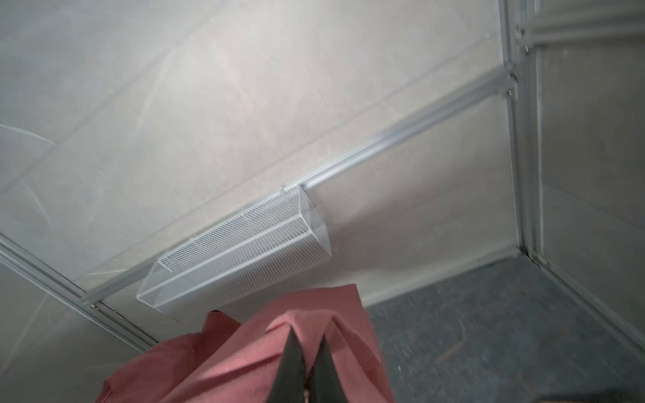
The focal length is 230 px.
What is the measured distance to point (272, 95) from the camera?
42.0cm

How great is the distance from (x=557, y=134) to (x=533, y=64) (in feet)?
0.407

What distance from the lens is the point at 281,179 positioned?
19.89 inches

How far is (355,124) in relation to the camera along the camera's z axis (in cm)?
44.8

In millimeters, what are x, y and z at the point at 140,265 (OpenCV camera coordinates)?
(-458, 165, 618)

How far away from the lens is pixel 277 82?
1.345 feet

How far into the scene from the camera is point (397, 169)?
49.7cm

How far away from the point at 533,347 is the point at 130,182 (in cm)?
88.4

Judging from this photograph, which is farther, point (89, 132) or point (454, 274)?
point (454, 274)

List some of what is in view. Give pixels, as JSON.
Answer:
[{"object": "white wire mesh basket", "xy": [237, 251]}]

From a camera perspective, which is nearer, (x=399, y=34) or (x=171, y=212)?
(x=399, y=34)

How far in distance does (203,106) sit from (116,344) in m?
0.794

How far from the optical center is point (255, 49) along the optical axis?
1.260 ft

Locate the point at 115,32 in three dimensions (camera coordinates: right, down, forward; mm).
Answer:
(-316, -261, 370)

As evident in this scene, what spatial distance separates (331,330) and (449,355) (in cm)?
56.8

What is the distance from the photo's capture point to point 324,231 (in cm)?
49.7

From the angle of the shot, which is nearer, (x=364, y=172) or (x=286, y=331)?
(x=286, y=331)

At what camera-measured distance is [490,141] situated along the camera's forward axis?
0.468 metres
